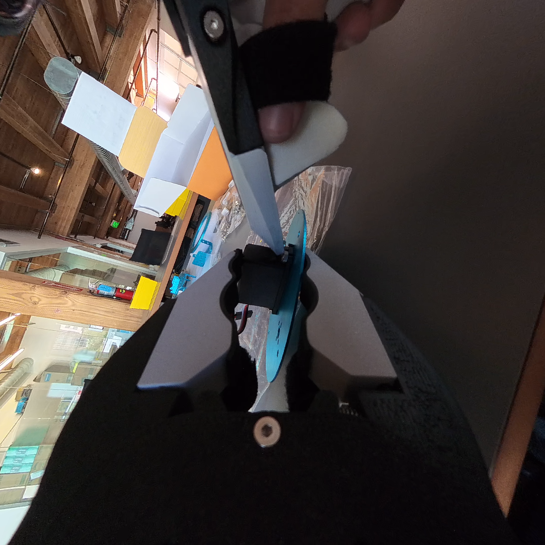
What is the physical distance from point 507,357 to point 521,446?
0.090ft

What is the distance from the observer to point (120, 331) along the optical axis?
12.506 ft

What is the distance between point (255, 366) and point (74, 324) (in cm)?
493.2

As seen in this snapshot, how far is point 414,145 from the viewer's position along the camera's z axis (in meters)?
0.143

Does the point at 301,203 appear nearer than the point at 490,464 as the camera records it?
No

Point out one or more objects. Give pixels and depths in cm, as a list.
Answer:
- silver air duct [60,78]: 320.7 cm

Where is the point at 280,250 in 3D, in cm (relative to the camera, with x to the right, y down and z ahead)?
(0.5, -1.4, 14.2)

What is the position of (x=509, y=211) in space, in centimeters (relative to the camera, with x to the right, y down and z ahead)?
(9.7, -2.5, 9.4)

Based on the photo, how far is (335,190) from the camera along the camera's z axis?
0.643 feet

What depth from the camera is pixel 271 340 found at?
0.522ft

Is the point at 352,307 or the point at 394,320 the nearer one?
the point at 352,307

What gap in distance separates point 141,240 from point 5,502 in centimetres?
457.9

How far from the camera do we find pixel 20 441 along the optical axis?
3369 millimetres

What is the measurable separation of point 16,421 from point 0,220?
3635 mm

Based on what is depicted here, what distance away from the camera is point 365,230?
6.10 inches

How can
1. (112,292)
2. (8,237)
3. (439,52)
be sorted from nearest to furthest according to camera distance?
(439,52)
(112,292)
(8,237)

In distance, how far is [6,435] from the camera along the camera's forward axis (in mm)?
3330

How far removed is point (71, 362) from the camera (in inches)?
142.07
